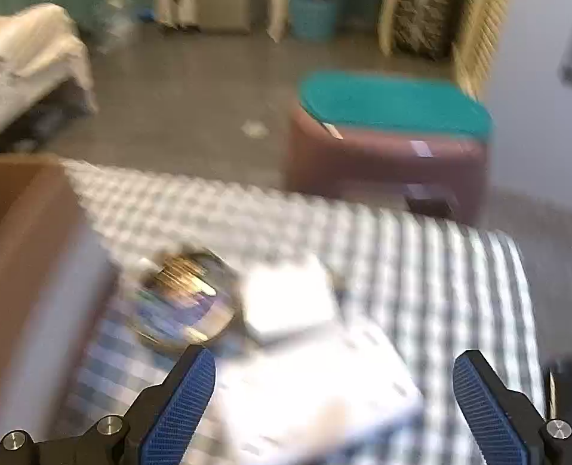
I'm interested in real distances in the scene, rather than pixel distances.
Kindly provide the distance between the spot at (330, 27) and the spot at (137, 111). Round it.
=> 132 centimeters
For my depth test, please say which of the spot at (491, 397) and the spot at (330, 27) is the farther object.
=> the spot at (330, 27)
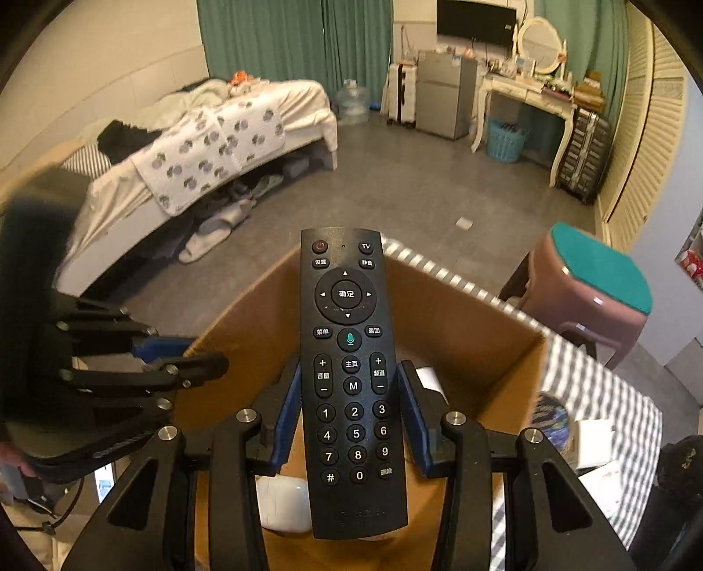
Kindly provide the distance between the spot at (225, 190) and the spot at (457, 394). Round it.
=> 155 centimeters
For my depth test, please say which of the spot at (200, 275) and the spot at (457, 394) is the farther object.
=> the spot at (200, 275)
